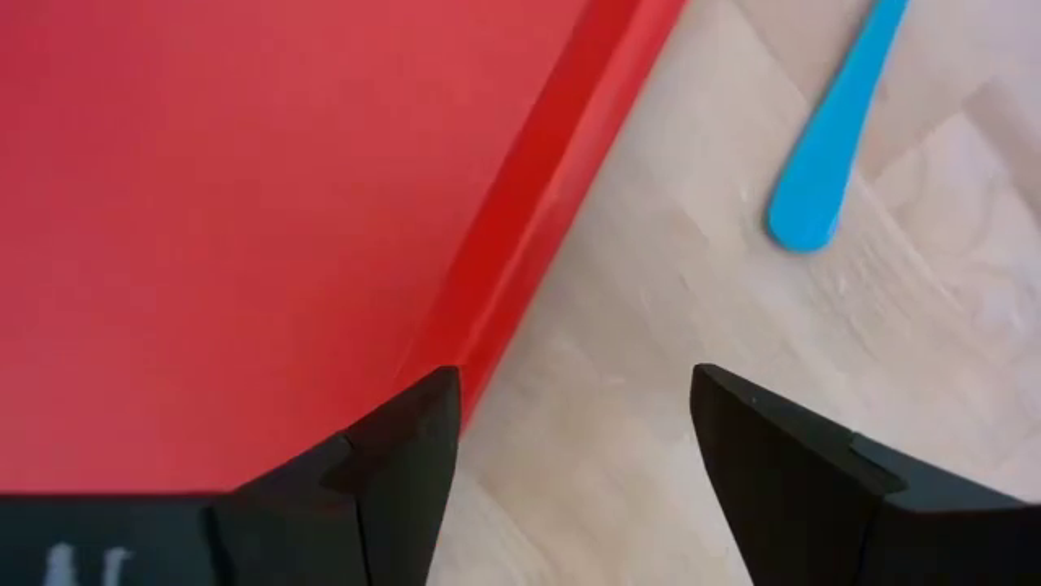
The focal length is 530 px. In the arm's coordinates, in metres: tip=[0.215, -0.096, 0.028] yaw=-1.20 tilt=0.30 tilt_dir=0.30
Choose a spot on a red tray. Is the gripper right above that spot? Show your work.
Red tray: pixel (298, 170)
Where the gripper would land: (557, 353)
Error right in the image ≈ -0.071 m
Error up in the image ≈ 0.050 m
Image right, in the arm's axes = (cos(yaw), sin(yaw)) = (cos(-1.20), sin(-1.20)) = (0.362, -0.932)
Image up, in the arm's axes = (-sin(yaw), cos(yaw)) = (0.932, 0.362)
Move = error right × image right + error up × image up = -0.071 × (0.362, -0.932) + 0.050 × (0.932, 0.362) = (0.021, 0.084) m
Goal = tip + move = (0.215, -0.096) + (0.021, 0.084) = (0.236, -0.012) m
Length of the move = √(0.021² + 0.084²) = 0.087 m
Lined up (within 0.02 m)? 0.087 ≥ 0.02, so no
